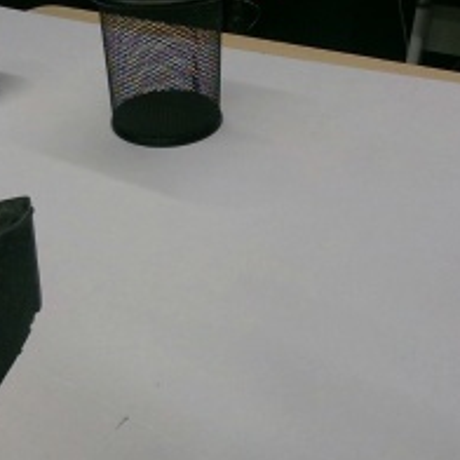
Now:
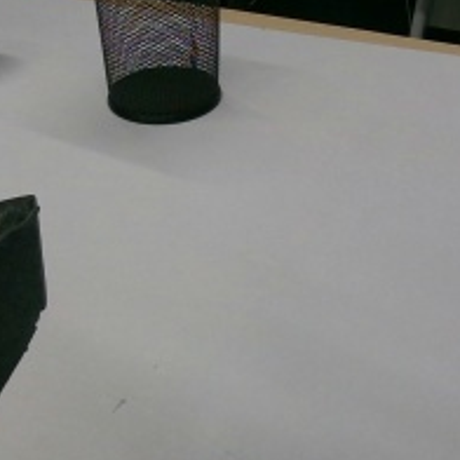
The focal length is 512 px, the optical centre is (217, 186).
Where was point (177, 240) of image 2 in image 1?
[178, 260]
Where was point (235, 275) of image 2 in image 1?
[235, 295]
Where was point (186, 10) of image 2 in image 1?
[188, 34]
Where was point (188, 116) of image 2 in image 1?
[190, 139]
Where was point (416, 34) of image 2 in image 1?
[412, 59]
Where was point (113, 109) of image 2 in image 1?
[117, 131]
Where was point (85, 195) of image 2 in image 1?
[89, 215]
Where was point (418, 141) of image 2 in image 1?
[414, 166]
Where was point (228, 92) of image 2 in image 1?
[229, 116]
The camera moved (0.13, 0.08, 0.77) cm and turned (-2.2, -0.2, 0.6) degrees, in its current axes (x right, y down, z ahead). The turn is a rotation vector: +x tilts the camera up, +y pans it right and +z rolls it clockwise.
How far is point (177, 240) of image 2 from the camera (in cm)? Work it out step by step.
Match in image 1: (178, 260)
Lens distortion: small
Corrected for the turn = (178, 260) rotated by (2.2, 0.2, -0.6) degrees = (181, 240)
Parallax in x = 181 − 177 = 4 px, too small to triangulate
Depth by eye ≈ 25.0 cm
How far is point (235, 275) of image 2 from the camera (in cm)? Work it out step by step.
Match in image 1: (235, 295)
Lens distortion: small
Corrected for the turn = (235, 295) rotated by (2.2, 0.2, -0.6) degrees = (238, 274)
Parallax in x = 238 − 235 = 3 px, too small to triangulate
Depth by eye ≈ 23.1 cm
